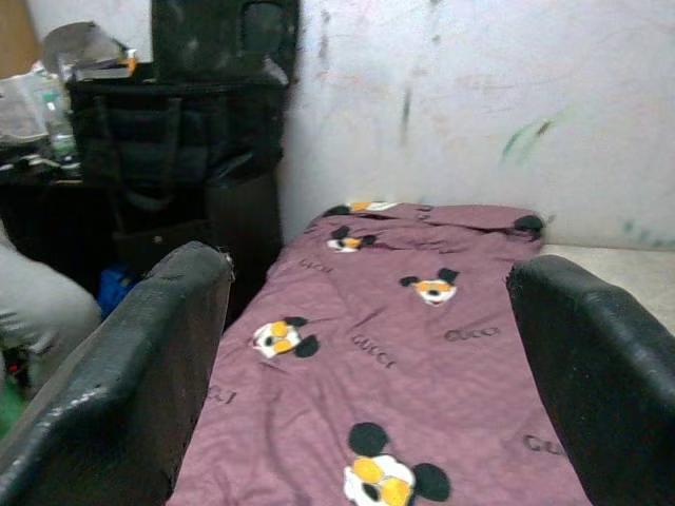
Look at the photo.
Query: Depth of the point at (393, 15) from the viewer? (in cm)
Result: 107.1 centimeters.
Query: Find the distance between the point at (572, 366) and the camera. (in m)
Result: 0.077 meters.
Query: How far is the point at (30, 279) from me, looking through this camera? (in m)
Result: 0.796 meters.
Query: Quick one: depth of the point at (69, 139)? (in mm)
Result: 1205 millimeters.
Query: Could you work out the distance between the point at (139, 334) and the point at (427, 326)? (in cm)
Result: 77.7 centimeters.
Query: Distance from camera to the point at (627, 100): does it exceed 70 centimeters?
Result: Yes.
